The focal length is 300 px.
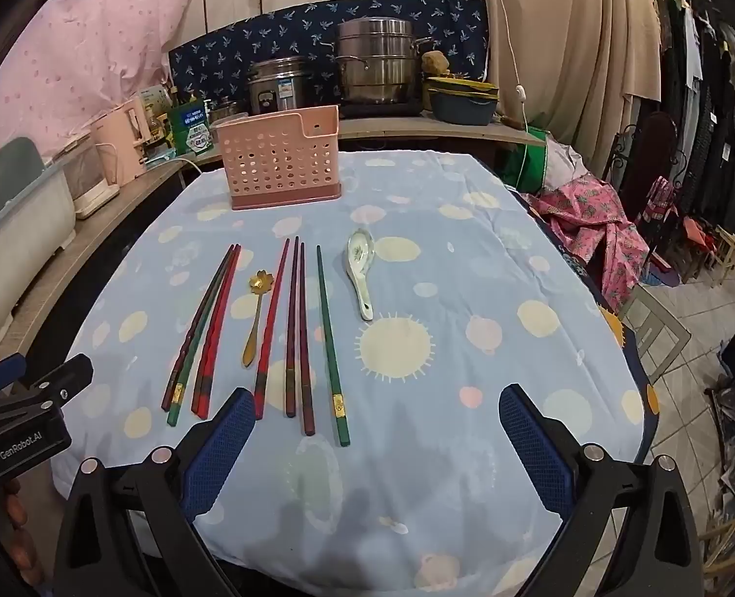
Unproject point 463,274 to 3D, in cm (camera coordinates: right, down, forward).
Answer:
(10.3, -2.6, 31.3)

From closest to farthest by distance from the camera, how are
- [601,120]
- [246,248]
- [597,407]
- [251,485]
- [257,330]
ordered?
[251,485] → [597,407] → [257,330] → [246,248] → [601,120]

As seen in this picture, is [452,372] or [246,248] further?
[246,248]

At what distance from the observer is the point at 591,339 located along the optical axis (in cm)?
23.7

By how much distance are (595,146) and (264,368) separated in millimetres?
1455

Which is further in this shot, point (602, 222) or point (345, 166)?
point (602, 222)

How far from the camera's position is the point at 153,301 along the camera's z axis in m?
0.309

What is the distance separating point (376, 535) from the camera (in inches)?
5.74

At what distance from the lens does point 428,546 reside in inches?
5.43

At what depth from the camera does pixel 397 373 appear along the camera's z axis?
0.766 ft

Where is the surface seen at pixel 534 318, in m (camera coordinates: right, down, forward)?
(0.164, 0.019, 0.264)

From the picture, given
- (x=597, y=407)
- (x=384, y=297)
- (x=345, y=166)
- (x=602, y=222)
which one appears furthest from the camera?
(x=602, y=222)

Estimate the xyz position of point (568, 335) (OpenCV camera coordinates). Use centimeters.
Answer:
(19.4, 3.5, 24.5)

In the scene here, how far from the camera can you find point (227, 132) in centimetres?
36.7

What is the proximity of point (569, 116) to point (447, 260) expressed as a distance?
1.282m

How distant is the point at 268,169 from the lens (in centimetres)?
41.4

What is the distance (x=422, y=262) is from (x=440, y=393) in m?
0.158

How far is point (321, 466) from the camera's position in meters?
0.181

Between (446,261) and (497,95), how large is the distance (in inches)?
31.08

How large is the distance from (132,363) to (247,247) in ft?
0.678

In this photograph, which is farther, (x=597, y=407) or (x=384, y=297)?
(x=384, y=297)

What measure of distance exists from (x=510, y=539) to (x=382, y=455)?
11.0cm

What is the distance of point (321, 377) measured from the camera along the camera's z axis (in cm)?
23.4
